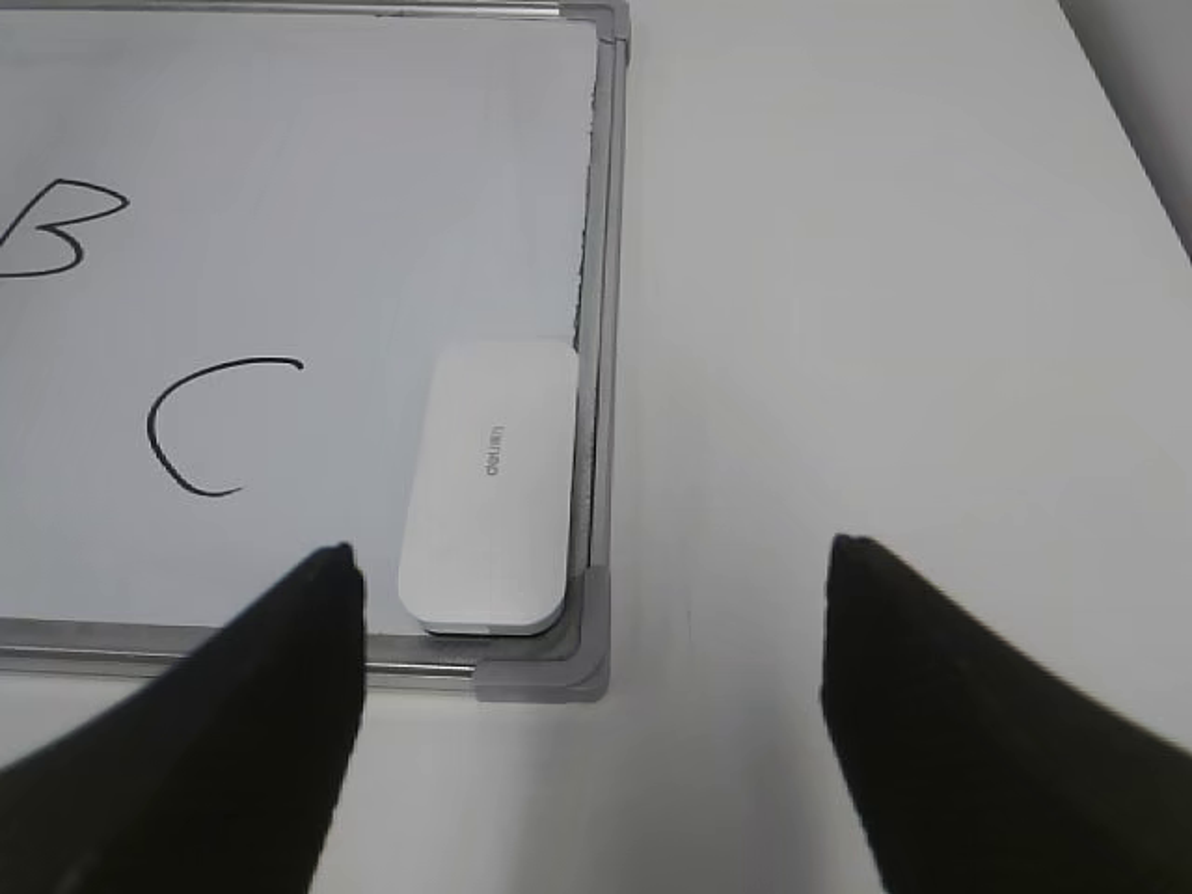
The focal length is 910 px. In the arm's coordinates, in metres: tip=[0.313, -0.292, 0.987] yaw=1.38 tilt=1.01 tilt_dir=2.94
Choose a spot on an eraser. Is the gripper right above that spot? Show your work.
Eraser: pixel (488, 488)
Spot straight below the gripper: (569, 849)
Offset right in the picture ≈ -0.032 m
Offset up in the picture ≈ 0.134 m
Picture right, in the arm's axes = (cos(yaw), sin(yaw)) = (cos(1.38), sin(1.38)) = (0.190, 0.982)
Picture up, in the arm's axes = (-sin(yaw), cos(yaw)) = (-0.982, 0.190)
Move = offset right × picture right + offset up × picture up = -0.032 × (0.190, 0.982) + 0.134 × (-0.982, 0.190) = (-0.138, -0.006) m
Goal = tip + move = (0.313, -0.292) + (-0.138, -0.006) = (0.175, -0.298) m
Length of the move = √((-0.138)² + (-0.006)²) = 0.138 m
Lined up (within 0.02 m)? 0.138 ≥ 0.02, so no
